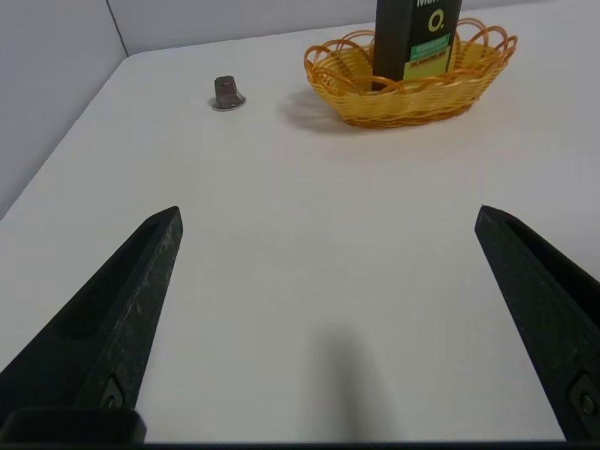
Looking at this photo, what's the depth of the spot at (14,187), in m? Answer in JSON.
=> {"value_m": 0.358}
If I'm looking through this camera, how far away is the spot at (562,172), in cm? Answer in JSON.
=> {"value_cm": 29.4}
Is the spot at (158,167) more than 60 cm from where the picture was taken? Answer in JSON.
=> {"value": false}
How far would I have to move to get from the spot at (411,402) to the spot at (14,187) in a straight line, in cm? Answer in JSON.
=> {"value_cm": 37.4}
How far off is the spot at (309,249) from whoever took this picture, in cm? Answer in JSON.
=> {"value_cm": 26.3}
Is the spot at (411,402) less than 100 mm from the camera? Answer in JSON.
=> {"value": false}
